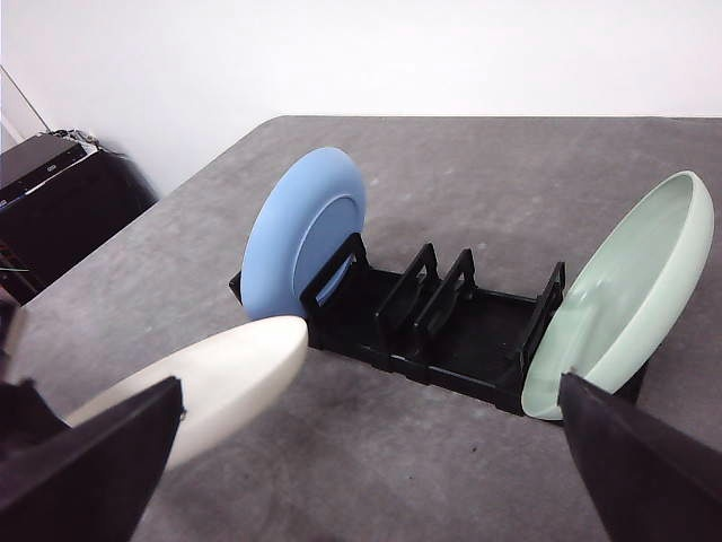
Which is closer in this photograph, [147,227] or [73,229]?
[147,227]

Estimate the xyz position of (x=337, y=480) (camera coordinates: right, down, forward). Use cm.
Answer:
(-2.8, 17.6, 42.9)

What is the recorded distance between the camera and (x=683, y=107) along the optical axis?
655 mm

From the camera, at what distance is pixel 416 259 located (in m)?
0.498

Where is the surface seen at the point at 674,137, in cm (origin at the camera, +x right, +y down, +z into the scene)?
(37.5, -16.3, 63.4)

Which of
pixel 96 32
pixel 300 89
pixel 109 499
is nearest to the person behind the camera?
pixel 109 499

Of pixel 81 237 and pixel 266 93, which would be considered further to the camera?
pixel 81 237

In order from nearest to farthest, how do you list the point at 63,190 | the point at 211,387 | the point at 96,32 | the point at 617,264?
the point at 211,387 < the point at 617,264 < the point at 96,32 < the point at 63,190

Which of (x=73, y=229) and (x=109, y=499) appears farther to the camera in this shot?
(x=73, y=229)

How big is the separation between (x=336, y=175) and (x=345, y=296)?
0.149 meters

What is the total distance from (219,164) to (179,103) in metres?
0.386

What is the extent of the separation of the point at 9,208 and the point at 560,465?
1.603 meters

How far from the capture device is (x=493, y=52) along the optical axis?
748mm

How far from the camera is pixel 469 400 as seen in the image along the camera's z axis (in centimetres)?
44.8

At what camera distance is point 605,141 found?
2.205 ft

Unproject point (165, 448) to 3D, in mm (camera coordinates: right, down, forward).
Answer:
(-43, 38, 108)

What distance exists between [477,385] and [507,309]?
9.8 cm

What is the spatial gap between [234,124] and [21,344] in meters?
0.684

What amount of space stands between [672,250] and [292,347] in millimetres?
260

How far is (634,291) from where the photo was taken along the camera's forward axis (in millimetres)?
387

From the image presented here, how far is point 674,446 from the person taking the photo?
8.7cm

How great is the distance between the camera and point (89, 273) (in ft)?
2.728

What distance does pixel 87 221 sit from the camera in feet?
5.290
